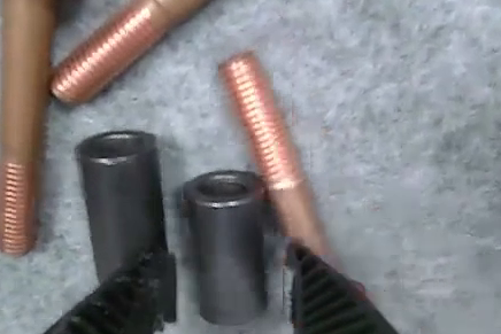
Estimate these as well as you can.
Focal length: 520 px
Operator: right or left: where does the dark sleeve at x=228, y=240 have to go to get to the hex-head bolt at x=23, y=98?
Robot: Left.
Operator: Taking the hex-head bolt at x=23, y=98 as the starting point, is the dark sleeve at x=228, y=240 up or down in the frame?
Robot: Down.
